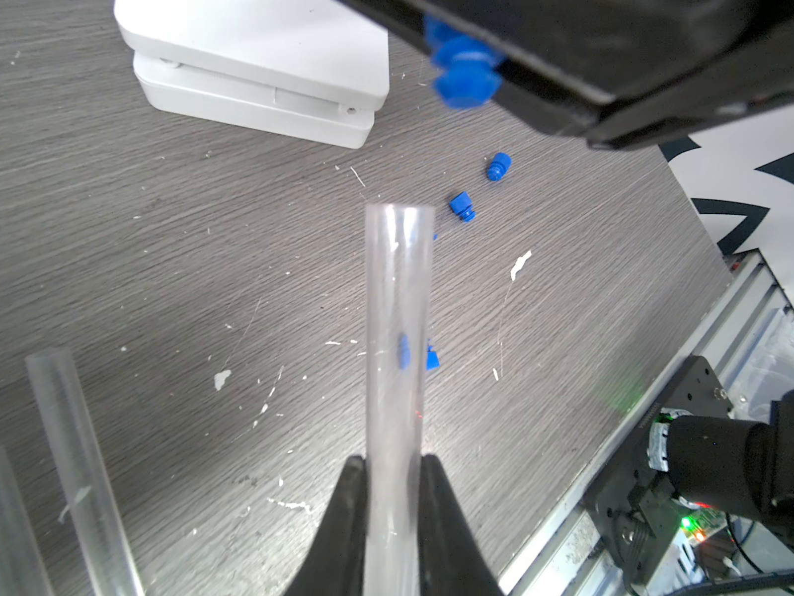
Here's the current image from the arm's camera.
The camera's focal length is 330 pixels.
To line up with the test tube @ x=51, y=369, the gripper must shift left.
